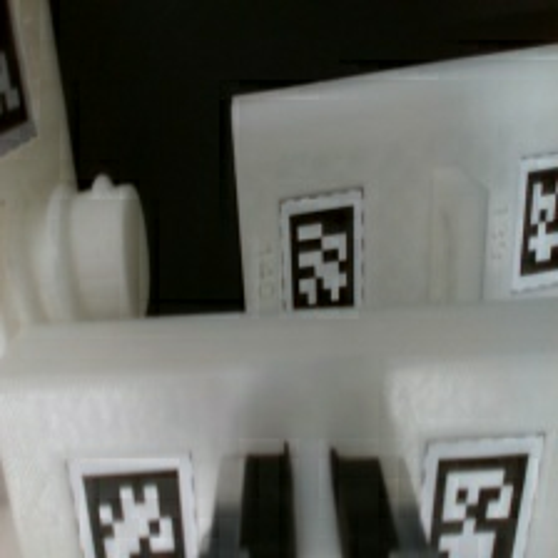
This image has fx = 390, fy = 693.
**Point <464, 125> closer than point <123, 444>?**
no

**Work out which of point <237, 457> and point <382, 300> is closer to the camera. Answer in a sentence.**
Between point <382, 300> and point <237, 457>, the nearer to the camera turns out to be point <237, 457>.

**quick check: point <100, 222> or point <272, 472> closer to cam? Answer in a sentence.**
Between point <100, 222> and point <272, 472>, the one that comes first in depth is point <272, 472>.

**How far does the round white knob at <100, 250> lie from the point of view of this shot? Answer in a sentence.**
By my estimate, the round white knob at <100, 250> is 0.090 m from the camera.

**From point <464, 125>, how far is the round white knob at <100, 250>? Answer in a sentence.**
The real-world distance between point <464, 125> and the round white knob at <100, 250> is approximately 0.102 m.

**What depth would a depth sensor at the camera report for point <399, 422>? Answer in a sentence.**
From the viewpoint of this photo, point <399, 422> is 0.073 m away.

